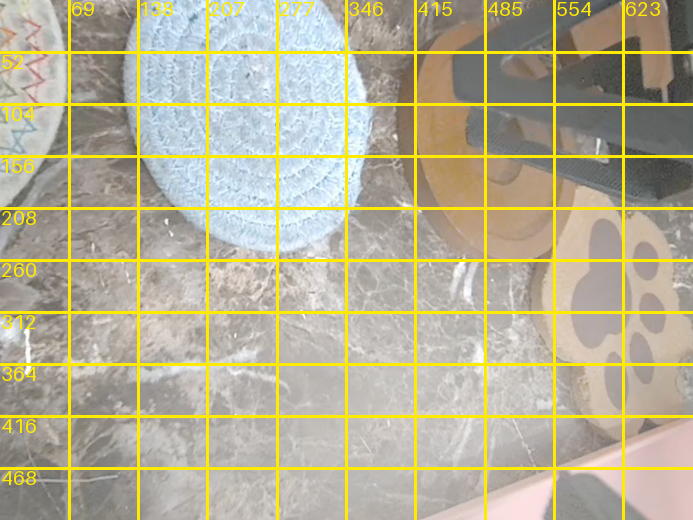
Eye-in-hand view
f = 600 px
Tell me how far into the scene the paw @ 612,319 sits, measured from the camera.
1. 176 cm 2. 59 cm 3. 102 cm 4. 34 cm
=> 4
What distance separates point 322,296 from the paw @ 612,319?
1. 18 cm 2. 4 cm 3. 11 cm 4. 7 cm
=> 1
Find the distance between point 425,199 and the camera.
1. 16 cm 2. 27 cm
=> 2
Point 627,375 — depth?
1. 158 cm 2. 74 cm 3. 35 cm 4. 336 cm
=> 3
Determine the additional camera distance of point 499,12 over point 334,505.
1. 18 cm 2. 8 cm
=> 2
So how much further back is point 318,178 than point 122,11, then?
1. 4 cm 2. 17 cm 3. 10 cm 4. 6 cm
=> 1
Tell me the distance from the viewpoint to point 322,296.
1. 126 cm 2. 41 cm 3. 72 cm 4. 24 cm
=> 4
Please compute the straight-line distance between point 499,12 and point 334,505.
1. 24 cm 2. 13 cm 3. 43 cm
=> 1
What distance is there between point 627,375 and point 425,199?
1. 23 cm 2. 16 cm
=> 2
